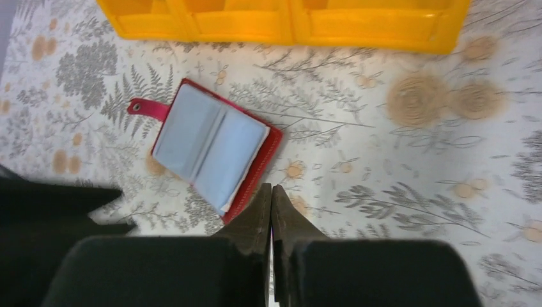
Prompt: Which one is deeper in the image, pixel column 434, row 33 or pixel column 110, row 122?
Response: I'd go with pixel column 110, row 122.

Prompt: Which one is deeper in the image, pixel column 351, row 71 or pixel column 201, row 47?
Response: I'd go with pixel column 201, row 47.

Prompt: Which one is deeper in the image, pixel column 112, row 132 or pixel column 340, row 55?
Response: I'd go with pixel column 112, row 132.

